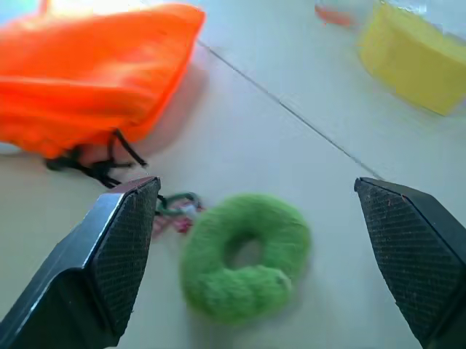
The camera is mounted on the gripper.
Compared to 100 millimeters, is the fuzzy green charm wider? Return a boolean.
False
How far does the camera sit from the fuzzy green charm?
110 millimeters or so.
